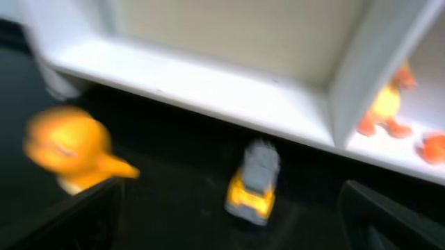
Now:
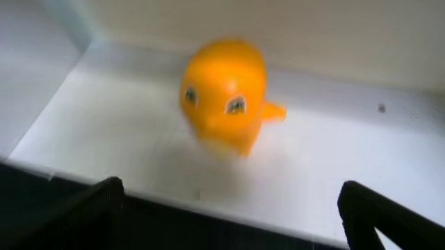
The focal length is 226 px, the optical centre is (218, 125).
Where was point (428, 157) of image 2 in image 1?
[293, 103]
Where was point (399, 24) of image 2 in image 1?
[274, 38]
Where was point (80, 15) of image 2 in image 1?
[113, 20]
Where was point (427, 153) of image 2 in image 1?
[293, 102]
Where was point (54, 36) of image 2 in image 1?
[96, 23]
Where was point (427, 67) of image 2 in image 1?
[295, 66]
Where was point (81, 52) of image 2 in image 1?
[106, 39]
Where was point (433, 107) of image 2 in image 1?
[302, 88]
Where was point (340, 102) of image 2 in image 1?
[251, 79]
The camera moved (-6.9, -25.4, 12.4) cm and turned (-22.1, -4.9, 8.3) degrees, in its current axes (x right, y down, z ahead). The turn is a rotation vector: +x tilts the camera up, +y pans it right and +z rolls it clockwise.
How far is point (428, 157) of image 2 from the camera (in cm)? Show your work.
Match in image 1: (293, 103)
Lens distortion: small
With the camera's turn undone = (293, 103) rotated by (22.1, 4.9, -8.3) degrees = (316, -11)
Parallax in y = -11 - 157 = -168 px
Pixels from centre = -11 - 125 = -136 px
Depth = (focal length * move down - pixels from centre * move ahead) / parallax = (226 * (-25.4) - (-136) * 12.4) / (-168) = (-5740.4 - (-1686.4)) / (-168) = -4054 / (-168) = 24.1 cm
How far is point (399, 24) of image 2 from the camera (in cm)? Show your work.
Match in image 1: (274, 38)
Lens distortion: small
With the camera's turn undone = (274, 38) rotated by (22.1, 4.9, -8.3) degrees = (290, -104)
Parallax in y = -104 - 24 = -128 px
Pixels from centre = -104 - 125 = -229 px
Depth = (focal length * move down - pixels from centre * move ahead) / parallax = (226 * (-25.4) - (-229) * 12.4) / (-128) = (-5740.4 - (-2839.6)) / (-128) = -2900.8 / (-128) = 22.7 cm
